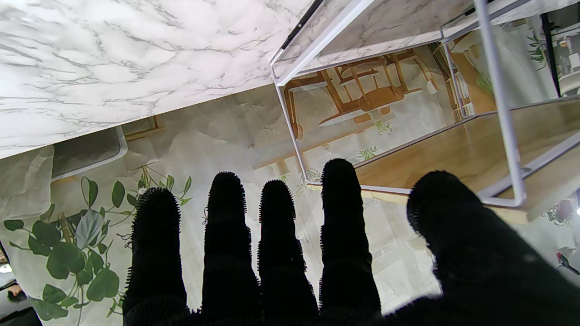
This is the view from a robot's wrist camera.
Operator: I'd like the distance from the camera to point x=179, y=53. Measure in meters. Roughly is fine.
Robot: 0.23
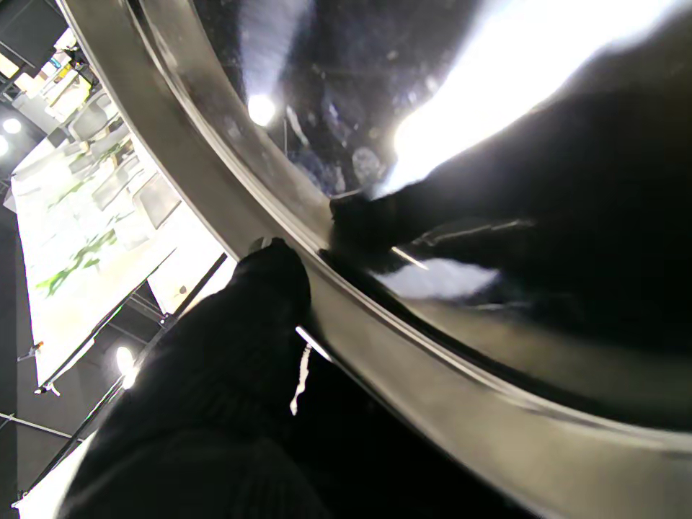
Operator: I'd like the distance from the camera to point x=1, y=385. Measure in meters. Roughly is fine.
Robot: 2.95
